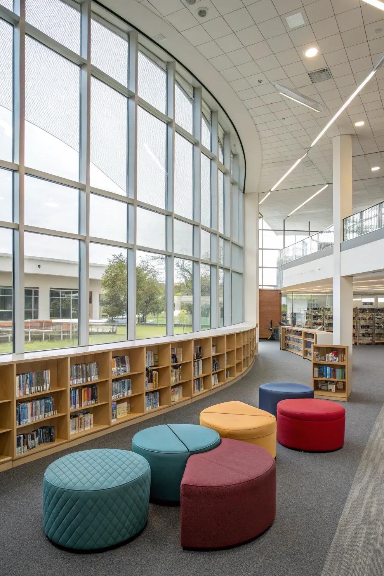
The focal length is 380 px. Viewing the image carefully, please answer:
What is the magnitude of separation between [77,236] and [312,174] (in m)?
10.8

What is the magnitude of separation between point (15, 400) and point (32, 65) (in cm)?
447

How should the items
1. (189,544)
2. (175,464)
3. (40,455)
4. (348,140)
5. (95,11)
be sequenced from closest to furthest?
(189,544) → (175,464) → (40,455) → (95,11) → (348,140)

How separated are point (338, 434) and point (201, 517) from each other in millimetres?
2648

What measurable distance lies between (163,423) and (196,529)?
301cm

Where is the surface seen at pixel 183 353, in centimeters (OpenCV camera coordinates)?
(-16, 119, 688)

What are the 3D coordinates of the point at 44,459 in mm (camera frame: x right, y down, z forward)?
(-1669, 1935, 4280)

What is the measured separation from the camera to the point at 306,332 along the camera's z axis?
43.0ft

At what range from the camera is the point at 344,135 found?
416 inches

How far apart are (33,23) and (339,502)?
22.5 ft

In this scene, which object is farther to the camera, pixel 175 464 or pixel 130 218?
pixel 130 218

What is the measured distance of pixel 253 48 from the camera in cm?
712

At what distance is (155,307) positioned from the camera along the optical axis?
757 centimetres

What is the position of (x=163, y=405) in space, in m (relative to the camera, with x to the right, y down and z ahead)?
(-0.47, 1.93, 6.24)

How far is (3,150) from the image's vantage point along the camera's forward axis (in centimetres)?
485

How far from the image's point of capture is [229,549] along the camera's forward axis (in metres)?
2.71

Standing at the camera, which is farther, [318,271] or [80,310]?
[318,271]

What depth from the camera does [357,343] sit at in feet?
62.2

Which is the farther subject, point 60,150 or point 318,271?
point 318,271

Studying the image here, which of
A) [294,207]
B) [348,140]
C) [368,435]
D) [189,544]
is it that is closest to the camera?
[189,544]

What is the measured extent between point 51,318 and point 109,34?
16.3ft

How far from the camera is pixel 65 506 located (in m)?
2.65

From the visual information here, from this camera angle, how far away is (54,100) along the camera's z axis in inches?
220
